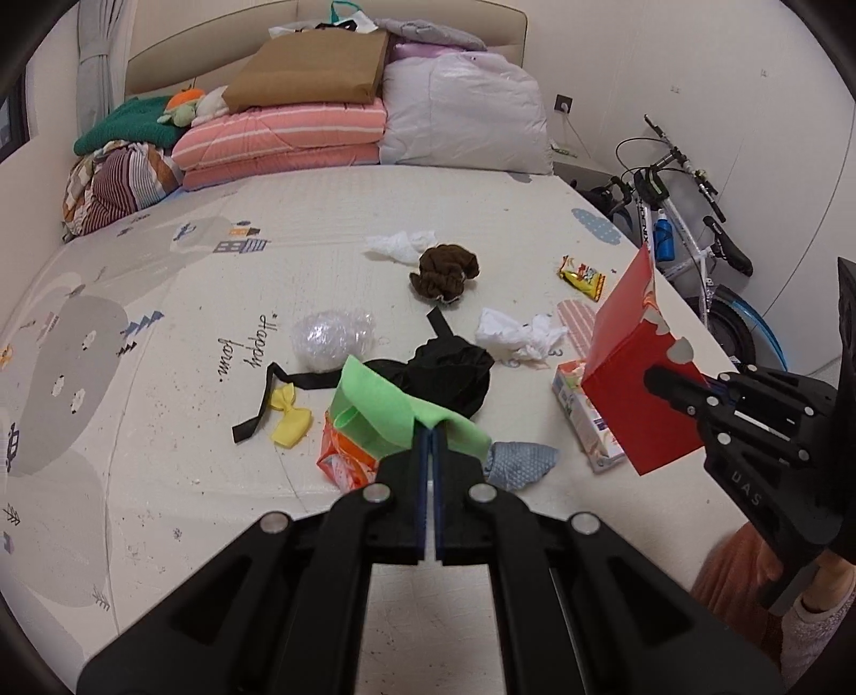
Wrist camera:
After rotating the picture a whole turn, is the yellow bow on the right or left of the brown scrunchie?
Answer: left
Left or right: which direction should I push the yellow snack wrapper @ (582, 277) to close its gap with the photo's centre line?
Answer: left
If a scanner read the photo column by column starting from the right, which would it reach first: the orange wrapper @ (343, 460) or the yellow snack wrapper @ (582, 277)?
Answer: the yellow snack wrapper
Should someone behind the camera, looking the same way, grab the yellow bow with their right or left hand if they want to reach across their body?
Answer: right
